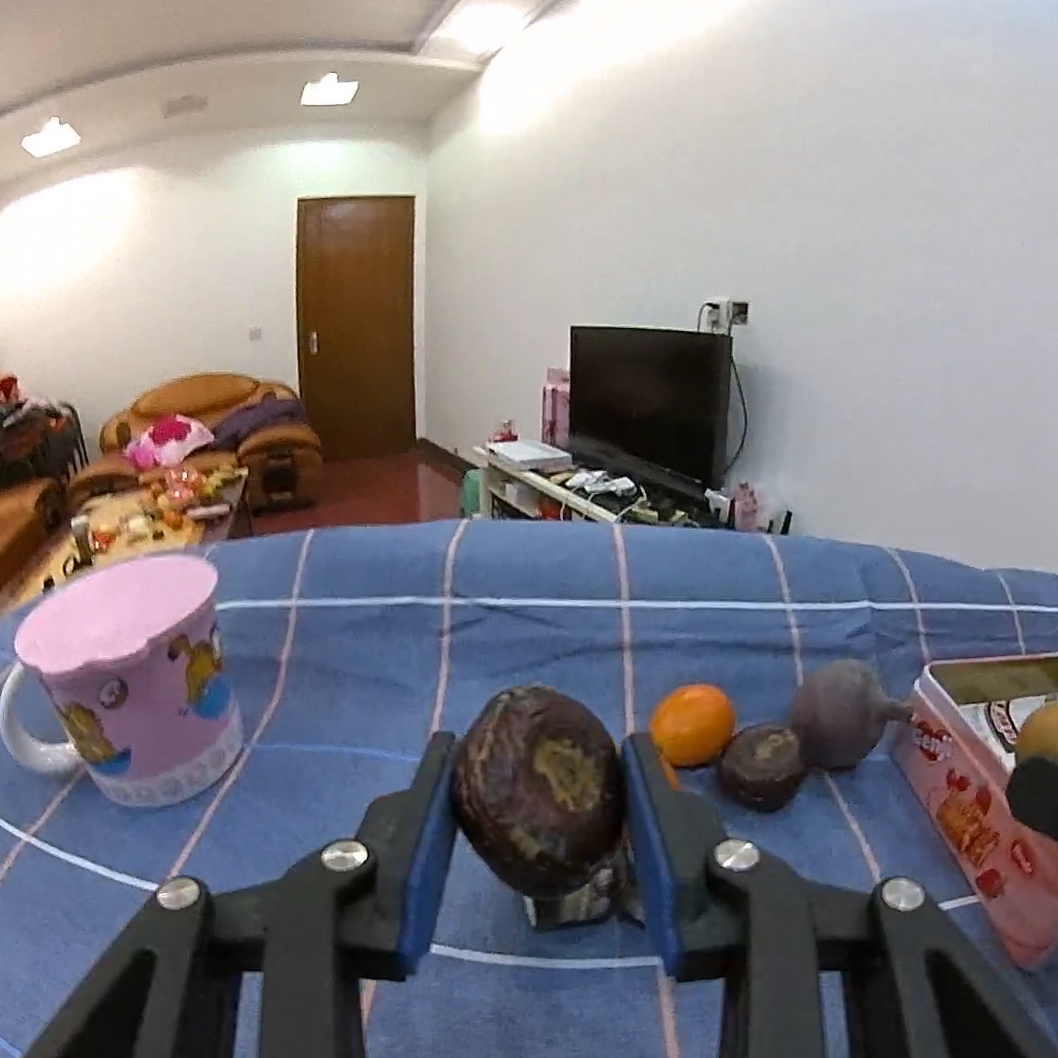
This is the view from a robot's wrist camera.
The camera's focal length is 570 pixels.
Suppose the pink cartoon mug stays put and the dark brown fruit located at (x=758, y=769) is blown toward it. Would the dark brown fruit located at (x=758, y=769) drift to the right in the photo?
A. yes
B. no
B
Turning the photo upside down by flipping it top to bottom, on which side would the pink cartoon mug appear, left or right?
A. right
B. left
B
If a photographer sorted just the dark wrinkled fruit located at (x=538, y=777) and the dark brown fruit located at (x=758, y=769) into near and far layers, would the dark wrinkled fruit located at (x=538, y=777) go in the foreground or the background?
A. the background
B. the foreground
B
